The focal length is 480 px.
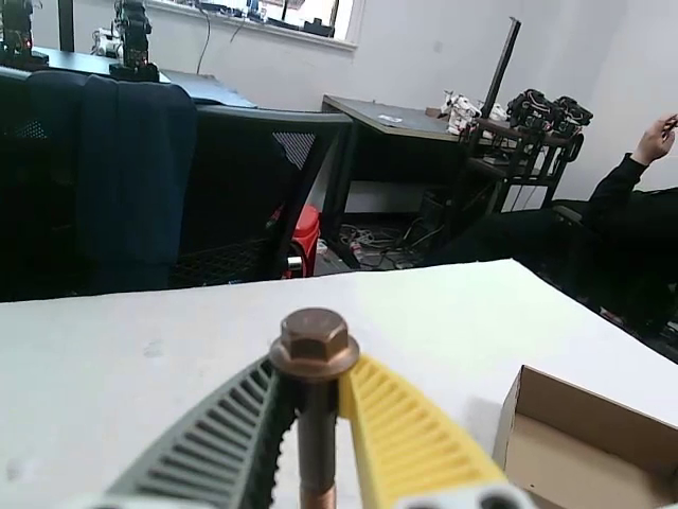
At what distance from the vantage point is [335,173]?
241.8 cm

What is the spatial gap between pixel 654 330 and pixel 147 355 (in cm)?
155.8

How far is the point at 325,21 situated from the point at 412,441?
2418 mm

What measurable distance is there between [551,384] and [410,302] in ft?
0.820

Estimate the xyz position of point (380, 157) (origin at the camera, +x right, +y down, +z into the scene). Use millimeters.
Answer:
(214, -531, 2540)

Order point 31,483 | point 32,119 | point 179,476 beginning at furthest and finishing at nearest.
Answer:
point 32,119, point 31,483, point 179,476

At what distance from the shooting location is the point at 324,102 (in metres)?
2.384

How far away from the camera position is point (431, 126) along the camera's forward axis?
2227 millimetres

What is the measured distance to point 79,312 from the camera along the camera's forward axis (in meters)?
0.537

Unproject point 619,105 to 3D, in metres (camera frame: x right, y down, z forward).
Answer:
(1.388, -0.756, 2.390)

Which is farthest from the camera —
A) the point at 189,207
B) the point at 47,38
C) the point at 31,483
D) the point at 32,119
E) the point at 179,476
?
the point at 47,38

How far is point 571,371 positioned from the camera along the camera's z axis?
2.039 ft

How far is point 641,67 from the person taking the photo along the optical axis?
7.449ft

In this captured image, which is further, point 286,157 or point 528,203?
point 528,203

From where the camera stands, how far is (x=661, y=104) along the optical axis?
2192mm

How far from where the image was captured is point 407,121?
2237 millimetres

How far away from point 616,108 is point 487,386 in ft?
7.827

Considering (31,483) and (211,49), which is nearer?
(31,483)

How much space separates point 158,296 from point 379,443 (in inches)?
21.79

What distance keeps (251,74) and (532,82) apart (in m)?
1.584

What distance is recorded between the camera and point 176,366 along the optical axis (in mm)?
479

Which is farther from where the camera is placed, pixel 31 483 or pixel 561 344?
pixel 561 344

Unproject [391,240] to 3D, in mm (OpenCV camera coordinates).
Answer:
(282, -95, 2644)
